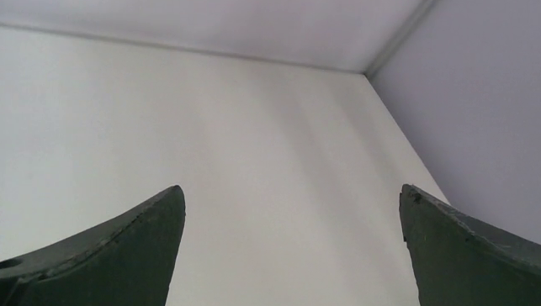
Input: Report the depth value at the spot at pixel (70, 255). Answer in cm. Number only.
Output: 8.2
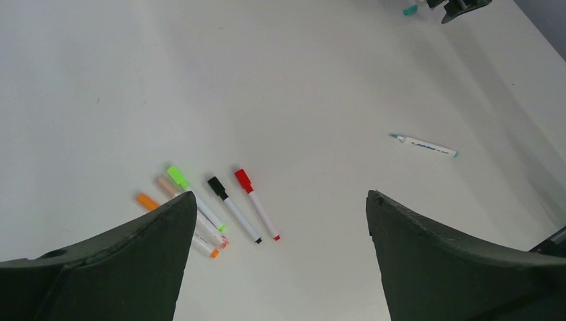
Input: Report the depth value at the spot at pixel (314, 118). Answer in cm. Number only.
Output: 44.3
